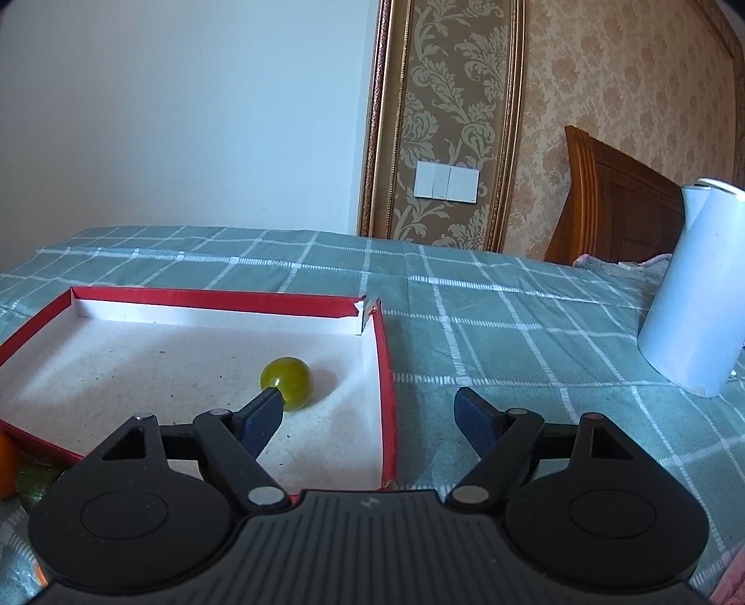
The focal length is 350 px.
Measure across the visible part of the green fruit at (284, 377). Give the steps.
Real span: about 3.5 cm
Edge pixels: (269, 363), (309, 400)
Apparent span = sqrt((309 - 269)^2 + (400 - 363)^2) = 54 px
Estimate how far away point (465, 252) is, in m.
0.59
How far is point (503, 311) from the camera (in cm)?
38.8
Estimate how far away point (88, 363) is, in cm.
21.9
